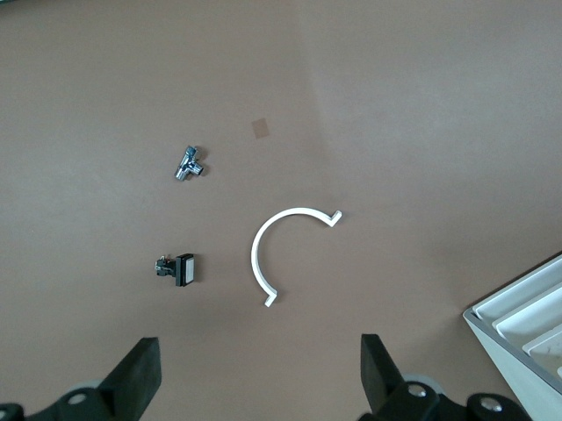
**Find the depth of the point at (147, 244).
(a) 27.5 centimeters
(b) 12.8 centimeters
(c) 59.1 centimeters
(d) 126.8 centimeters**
c

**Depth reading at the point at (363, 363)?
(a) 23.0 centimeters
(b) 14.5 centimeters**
b

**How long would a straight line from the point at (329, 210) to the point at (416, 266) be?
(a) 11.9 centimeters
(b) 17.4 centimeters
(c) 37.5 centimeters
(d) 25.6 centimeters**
b

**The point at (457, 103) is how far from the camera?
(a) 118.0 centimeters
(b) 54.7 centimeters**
b

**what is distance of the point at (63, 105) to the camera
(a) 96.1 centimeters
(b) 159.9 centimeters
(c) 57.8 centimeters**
c

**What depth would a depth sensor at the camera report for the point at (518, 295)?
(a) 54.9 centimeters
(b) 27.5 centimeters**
a

